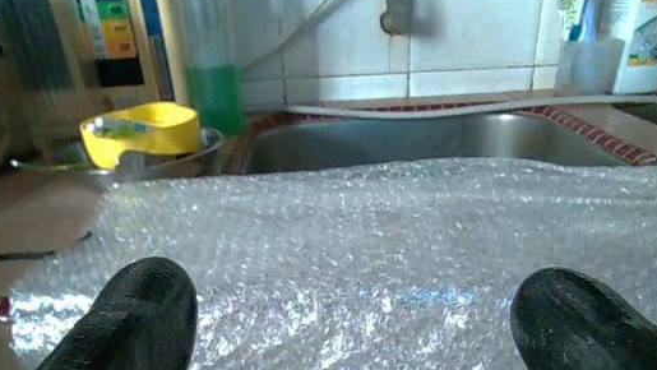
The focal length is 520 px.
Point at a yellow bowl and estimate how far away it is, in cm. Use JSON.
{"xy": [161, 129], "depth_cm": 46.1}
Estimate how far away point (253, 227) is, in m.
0.35
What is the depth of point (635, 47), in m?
0.71
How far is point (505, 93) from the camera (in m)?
0.80
